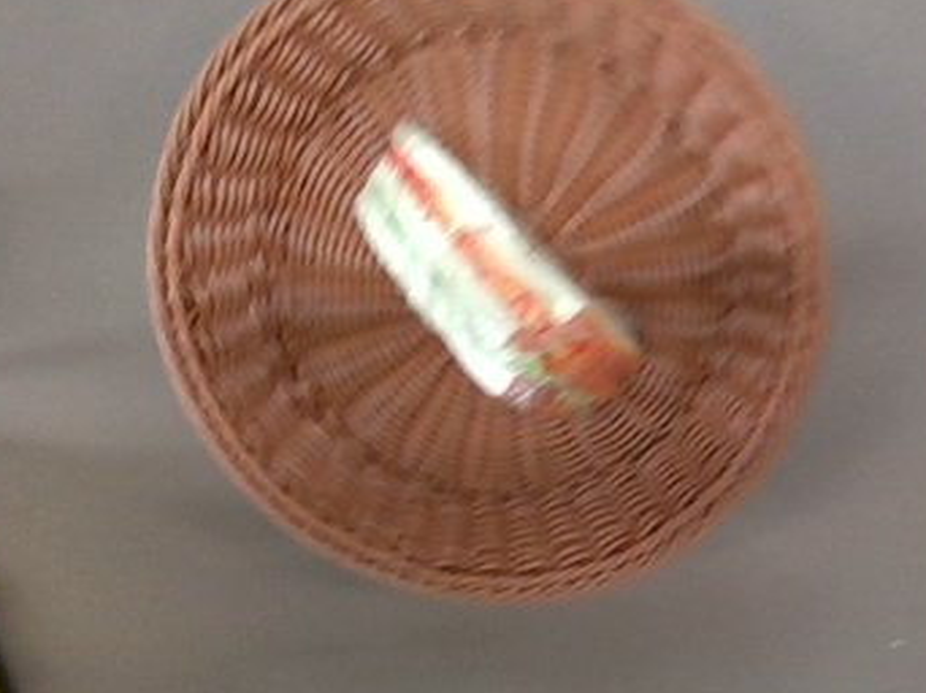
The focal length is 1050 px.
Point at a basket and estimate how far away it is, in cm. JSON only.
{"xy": [556, 66], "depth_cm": 46.2}
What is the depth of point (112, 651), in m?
0.580
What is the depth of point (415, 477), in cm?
52.6
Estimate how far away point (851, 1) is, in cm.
46.3
